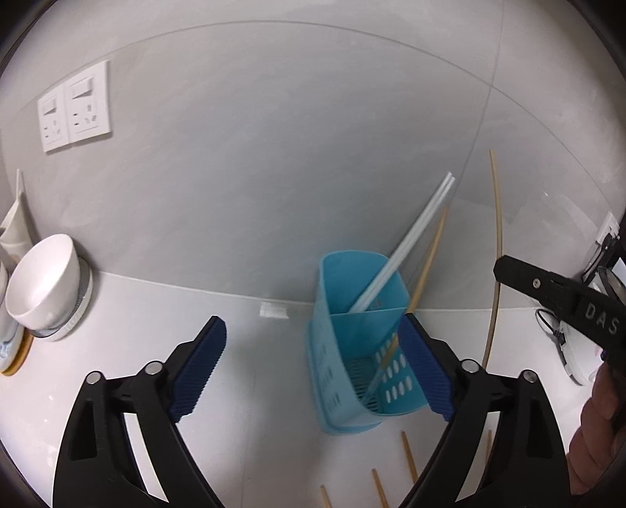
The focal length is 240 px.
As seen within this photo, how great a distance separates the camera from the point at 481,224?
9.53 inches

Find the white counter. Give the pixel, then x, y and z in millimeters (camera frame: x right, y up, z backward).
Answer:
(254, 352), at (-68, -115, -274)

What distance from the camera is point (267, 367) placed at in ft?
0.86

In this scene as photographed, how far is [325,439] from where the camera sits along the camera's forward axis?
0.20 metres

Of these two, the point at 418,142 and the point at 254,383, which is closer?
the point at 418,142

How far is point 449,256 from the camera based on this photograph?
0.28m

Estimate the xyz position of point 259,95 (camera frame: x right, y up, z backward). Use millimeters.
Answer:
(-42, 133, -163)

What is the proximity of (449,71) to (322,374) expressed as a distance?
30.2cm

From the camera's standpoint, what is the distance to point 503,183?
0.666 feet

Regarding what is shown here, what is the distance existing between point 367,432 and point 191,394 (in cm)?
23.0

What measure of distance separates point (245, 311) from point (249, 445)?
0.18 m

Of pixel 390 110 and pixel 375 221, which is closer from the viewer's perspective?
pixel 390 110

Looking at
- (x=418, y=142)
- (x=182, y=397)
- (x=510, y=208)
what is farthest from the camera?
(x=510, y=208)

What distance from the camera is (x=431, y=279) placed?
30.5 cm

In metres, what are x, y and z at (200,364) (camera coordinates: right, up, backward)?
(-0.043, -0.042, -0.081)

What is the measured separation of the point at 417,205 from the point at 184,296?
12.77 inches

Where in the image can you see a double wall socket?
(74,106)

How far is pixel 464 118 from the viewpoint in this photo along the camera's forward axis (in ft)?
0.54

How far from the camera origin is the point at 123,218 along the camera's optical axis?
23.7cm
